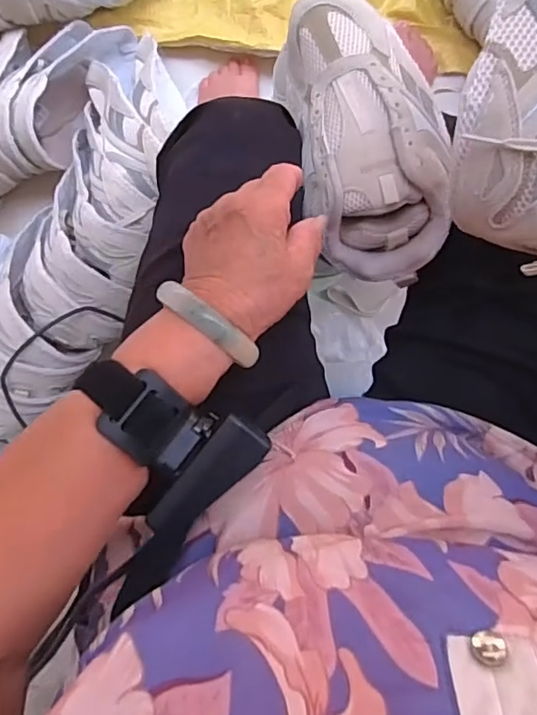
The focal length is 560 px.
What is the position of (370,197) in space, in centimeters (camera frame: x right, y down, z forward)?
(7.1, -11.6, 37.7)

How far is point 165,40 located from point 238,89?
0.427 feet

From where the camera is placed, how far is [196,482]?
312mm

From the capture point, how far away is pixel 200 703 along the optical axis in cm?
21.1

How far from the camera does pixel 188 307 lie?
0.964 feet

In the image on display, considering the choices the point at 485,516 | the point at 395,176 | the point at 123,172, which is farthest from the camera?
the point at 123,172

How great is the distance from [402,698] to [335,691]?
23mm

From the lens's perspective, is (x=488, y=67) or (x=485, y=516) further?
(x=485, y=516)

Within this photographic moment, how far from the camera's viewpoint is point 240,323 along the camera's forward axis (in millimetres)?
296

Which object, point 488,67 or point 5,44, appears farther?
point 5,44

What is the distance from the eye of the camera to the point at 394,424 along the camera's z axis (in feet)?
1.24

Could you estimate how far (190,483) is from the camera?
310 mm

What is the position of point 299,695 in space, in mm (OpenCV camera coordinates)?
(11, 107, 216)

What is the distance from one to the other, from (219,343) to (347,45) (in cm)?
26.1

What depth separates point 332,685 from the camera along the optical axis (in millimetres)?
217

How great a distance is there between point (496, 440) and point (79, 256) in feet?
1.65

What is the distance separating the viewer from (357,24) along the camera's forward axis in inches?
15.45

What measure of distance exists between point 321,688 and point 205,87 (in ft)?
2.44

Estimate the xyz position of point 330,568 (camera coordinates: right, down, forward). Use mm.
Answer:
(26, 82, 256)

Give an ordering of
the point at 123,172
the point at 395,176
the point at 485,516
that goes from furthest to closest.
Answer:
the point at 123,172
the point at 395,176
the point at 485,516

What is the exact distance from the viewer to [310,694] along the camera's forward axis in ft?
0.71

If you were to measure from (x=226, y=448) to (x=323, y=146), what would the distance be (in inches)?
8.83
